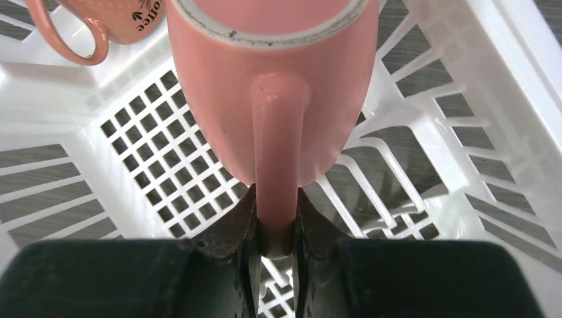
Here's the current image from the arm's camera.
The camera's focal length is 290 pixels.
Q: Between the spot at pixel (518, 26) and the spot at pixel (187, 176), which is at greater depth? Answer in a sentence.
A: The spot at pixel (187, 176) is the farther one.
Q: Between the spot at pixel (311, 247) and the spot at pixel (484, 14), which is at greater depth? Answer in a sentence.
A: The spot at pixel (484, 14) is the farther one.
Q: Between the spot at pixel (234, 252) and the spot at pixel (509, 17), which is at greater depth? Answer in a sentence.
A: The spot at pixel (509, 17) is the farther one.
